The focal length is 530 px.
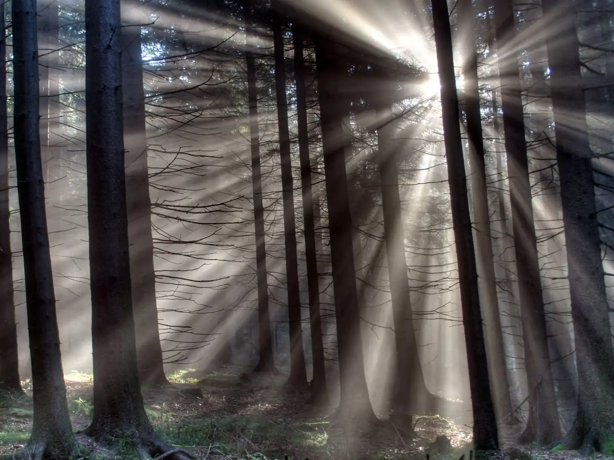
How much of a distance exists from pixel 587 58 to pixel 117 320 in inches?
387

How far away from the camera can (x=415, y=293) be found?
75.1 ft

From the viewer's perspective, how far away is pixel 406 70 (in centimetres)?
1281

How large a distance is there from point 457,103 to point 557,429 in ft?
24.0

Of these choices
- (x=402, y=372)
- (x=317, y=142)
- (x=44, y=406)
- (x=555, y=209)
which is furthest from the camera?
(x=555, y=209)

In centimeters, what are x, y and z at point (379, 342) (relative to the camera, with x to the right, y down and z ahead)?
(318, 496, 2344)

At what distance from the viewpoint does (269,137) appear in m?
21.2

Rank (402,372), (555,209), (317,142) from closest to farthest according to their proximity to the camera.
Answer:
(402,372) < (317,142) < (555,209)

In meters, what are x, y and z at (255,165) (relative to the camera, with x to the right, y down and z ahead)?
(-1.63, -2.05, 16.63)

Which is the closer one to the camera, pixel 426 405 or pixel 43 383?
pixel 43 383

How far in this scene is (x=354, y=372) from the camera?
9.67 metres

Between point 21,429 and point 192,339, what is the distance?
76.1ft

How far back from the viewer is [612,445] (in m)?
8.95

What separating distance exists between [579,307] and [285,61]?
10.7 meters

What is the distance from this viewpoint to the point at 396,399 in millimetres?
11931

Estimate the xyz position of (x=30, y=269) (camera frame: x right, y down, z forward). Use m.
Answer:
(-3.29, 0.47, 6.18)

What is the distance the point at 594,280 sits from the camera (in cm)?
939

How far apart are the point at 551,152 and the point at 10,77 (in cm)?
2112

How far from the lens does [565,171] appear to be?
9.77 m

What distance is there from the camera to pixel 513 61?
39.4 feet

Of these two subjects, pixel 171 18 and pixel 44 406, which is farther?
pixel 171 18

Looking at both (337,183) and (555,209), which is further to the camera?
(555,209)

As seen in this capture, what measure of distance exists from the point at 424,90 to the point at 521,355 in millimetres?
15531
